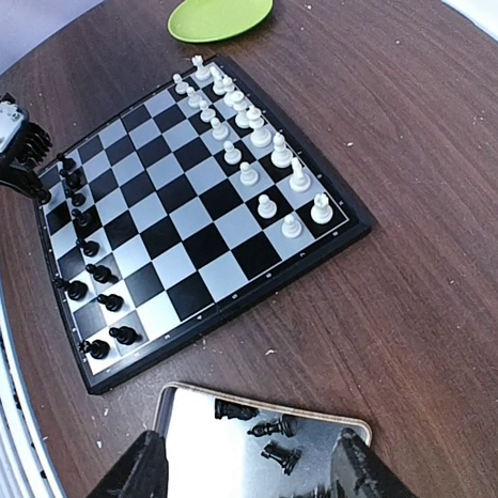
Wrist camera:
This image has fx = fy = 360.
Measured at the fingertips, my distance to the board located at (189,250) is 0.229 metres.
Distance from the claw tips to the black pawn located at (111,301) is estimated at 0.237 metres.
